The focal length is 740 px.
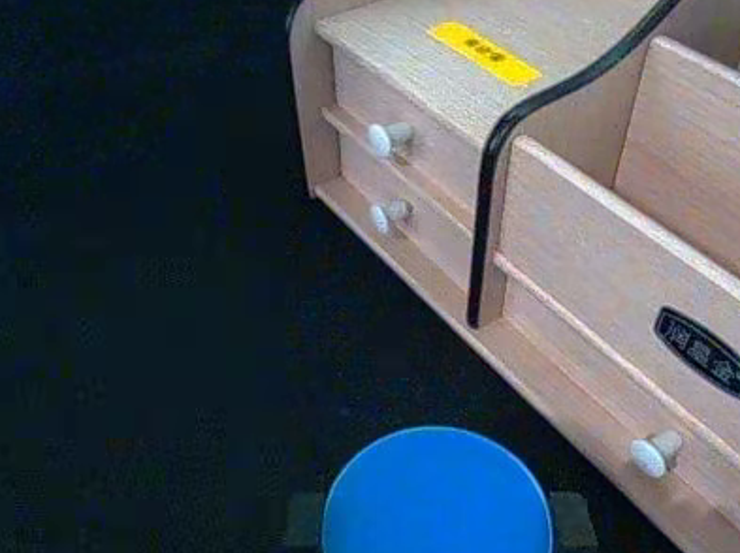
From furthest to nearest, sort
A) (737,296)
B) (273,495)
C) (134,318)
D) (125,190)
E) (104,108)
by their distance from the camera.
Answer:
(104,108) → (125,190) → (134,318) → (273,495) → (737,296)

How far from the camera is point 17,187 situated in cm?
35.4

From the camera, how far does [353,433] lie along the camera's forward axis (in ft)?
0.835

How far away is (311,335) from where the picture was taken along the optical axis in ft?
0.938

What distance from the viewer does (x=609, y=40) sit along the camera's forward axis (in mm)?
274

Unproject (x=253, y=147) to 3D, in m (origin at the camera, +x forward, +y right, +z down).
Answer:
(0.373, -0.058, -0.064)

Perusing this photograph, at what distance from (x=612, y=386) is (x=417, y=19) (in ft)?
0.511

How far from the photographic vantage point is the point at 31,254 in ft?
1.057

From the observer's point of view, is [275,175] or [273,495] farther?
[275,175]

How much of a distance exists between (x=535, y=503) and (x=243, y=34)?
37.5 cm

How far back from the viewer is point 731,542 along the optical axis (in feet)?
0.691

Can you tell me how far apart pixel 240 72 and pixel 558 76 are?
223 millimetres

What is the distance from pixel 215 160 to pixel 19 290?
10.9 cm

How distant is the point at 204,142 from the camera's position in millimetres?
377

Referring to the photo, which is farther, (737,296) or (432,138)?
(432,138)

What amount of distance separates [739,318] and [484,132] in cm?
9.8

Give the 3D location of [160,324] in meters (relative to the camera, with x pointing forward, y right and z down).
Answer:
(0.293, -0.081, 0.019)

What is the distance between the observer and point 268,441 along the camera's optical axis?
9.98 inches

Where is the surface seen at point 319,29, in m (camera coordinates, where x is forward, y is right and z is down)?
(0.285, -0.019, -0.095)

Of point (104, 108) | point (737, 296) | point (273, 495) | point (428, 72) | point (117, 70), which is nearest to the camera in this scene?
point (737, 296)

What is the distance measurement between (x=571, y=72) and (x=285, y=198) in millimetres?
144

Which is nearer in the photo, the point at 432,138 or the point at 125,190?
the point at 432,138

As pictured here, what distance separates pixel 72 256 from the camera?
12.63 inches
